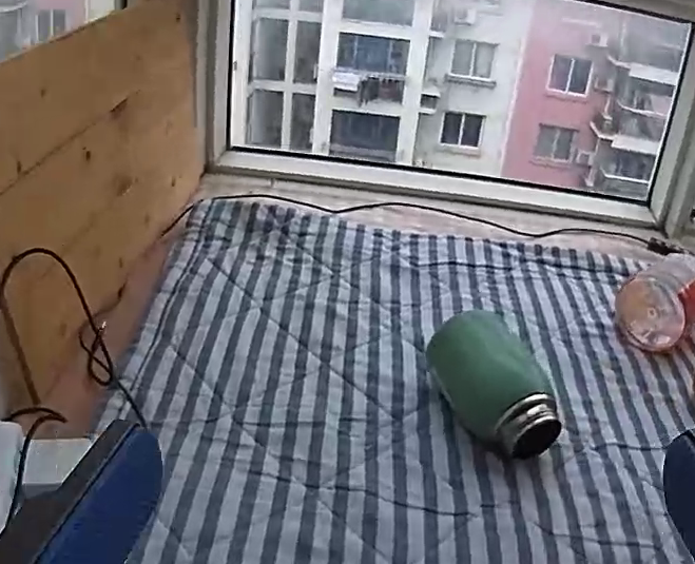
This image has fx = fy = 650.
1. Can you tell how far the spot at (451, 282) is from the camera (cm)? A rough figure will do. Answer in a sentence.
Looking through the camera, the spot at (451, 282) is about 71 cm away.
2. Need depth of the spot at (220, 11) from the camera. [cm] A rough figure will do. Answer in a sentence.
The spot at (220, 11) lies at roughly 81 cm from the camera.
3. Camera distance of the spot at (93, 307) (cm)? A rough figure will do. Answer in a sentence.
The camera sees the spot at (93, 307) at a depth of 61 cm.
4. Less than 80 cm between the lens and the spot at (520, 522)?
Yes
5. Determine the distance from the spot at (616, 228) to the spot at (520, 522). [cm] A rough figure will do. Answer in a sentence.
Between the spot at (616, 228) and the spot at (520, 522), the distance is 57 cm.
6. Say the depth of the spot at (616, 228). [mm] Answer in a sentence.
The camera is separated from the spot at (616, 228) by 882 mm.
